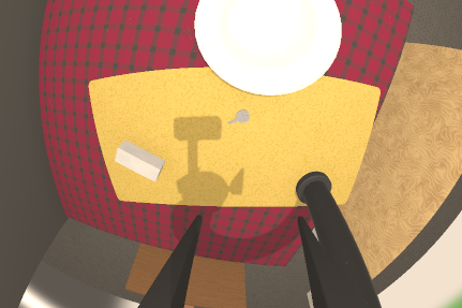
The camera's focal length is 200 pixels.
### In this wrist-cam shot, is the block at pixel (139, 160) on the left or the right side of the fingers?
left

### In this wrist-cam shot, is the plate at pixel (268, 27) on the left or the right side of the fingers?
right

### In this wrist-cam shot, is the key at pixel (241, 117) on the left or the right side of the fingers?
left

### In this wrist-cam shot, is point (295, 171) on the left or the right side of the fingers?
right

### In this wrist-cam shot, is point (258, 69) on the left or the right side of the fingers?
right

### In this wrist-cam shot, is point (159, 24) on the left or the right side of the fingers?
left

